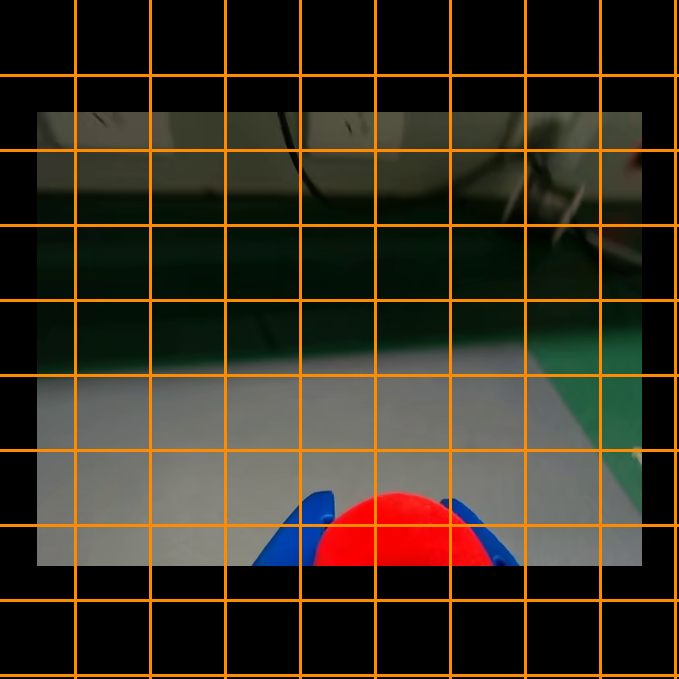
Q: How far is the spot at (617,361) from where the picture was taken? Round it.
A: Approx. 27 cm
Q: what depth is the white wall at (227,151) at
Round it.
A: Approx. 29 cm
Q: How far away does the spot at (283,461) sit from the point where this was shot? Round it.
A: Approx. 20 cm
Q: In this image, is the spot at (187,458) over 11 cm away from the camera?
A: Yes
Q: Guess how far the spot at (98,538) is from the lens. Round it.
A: Approx. 16 cm
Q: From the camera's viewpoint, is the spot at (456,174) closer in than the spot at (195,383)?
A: No
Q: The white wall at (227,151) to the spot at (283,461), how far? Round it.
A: Approx. 27 cm
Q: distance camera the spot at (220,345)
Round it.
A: Approx. 25 cm
